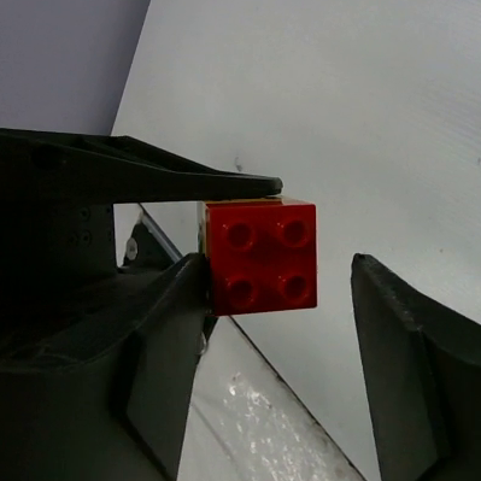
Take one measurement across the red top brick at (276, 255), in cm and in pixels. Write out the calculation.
True size: about 3.2 cm
Edge pixels: (206, 259), (316, 253)
Size in pixels = sqrt((316 - 206)^2 + (259 - 253)^2) = 110 px
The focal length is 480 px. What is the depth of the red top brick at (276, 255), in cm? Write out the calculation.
Distance = focal length * true size / size in pixels = 480 * 3.2 / 110 = 14.0 cm
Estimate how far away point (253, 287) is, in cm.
13.5
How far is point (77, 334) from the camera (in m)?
0.08
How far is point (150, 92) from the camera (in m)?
0.63
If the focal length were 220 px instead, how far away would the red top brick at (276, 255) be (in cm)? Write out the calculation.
Distance = focal length * true size / size in pixels = 220 * 3.2 / 110 = 6.4 cm
